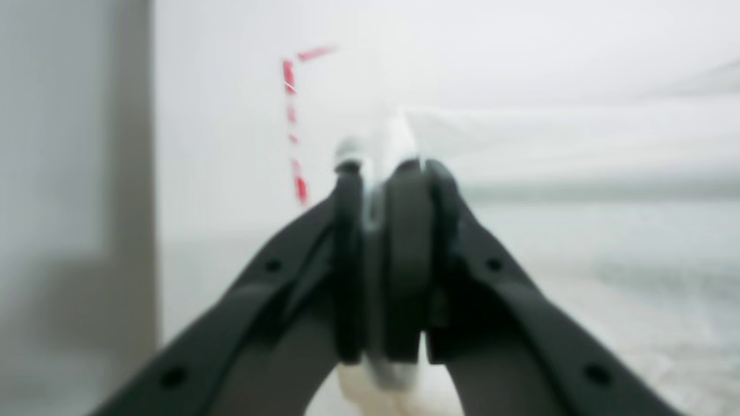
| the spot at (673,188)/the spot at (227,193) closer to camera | the spot at (673,188) |
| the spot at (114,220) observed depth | 562 mm |
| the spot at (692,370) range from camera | 240 mm |
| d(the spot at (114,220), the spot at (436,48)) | 420 mm |
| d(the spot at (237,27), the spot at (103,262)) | 300 mm |
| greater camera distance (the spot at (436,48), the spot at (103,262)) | the spot at (103,262) |
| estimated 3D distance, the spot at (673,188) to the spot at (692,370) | 98 mm |
